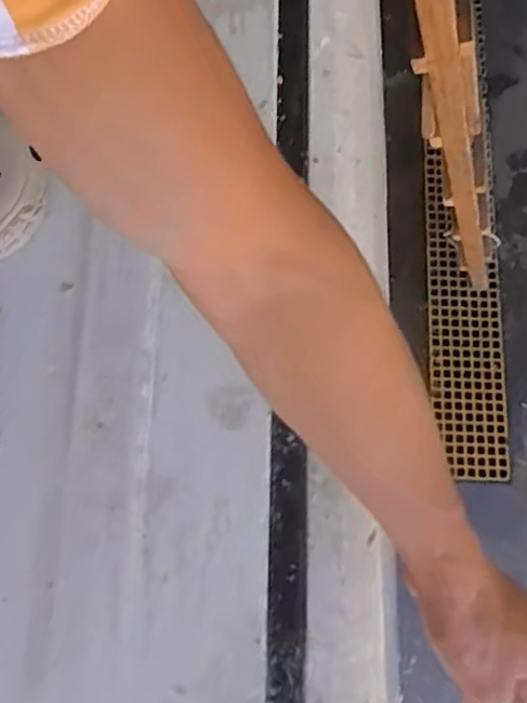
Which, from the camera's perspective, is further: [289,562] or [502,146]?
[502,146]

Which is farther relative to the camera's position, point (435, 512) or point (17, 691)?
point (17, 691)

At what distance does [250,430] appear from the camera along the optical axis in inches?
21.14

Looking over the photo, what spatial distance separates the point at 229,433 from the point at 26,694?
0.737 feet

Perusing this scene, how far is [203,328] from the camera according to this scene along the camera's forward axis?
0.541 m

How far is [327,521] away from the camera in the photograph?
53.7 centimetres

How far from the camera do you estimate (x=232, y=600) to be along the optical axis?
1.728 ft

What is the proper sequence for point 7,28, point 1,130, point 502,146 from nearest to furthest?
point 7,28 < point 1,130 < point 502,146

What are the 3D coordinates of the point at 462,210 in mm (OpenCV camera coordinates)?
(491, -349, 1562)

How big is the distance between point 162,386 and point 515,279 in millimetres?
2080

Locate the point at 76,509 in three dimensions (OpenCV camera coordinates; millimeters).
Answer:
(-139, 113, 517)

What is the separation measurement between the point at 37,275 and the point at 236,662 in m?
0.326

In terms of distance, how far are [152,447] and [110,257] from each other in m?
0.153

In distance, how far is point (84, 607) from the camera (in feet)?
1.702

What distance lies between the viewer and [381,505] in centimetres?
38.6

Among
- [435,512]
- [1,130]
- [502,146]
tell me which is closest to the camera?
[435,512]

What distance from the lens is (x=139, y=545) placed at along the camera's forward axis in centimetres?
51.8

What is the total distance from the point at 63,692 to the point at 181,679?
0.083 m

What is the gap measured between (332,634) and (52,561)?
213 mm

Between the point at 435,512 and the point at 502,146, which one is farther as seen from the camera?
the point at 502,146

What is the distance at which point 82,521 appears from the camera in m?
0.517

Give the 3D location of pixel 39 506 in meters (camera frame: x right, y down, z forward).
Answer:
(-0.166, 0.110, 0.517)

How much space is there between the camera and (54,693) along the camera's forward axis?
51.9cm
